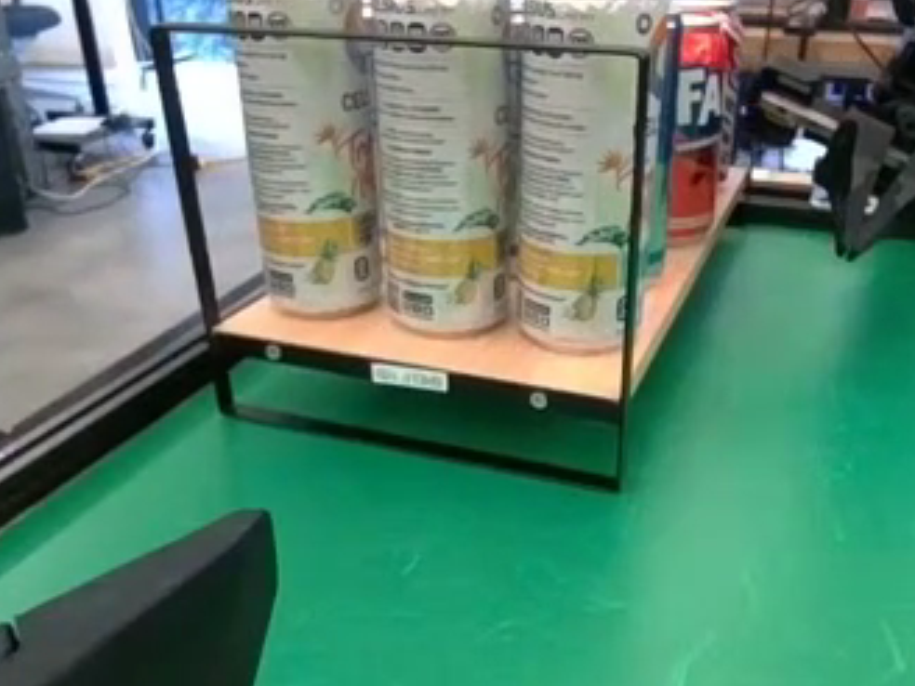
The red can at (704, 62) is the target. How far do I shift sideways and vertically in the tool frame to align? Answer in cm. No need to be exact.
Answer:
right: 9 and up: 6
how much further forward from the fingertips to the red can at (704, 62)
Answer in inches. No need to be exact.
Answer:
17
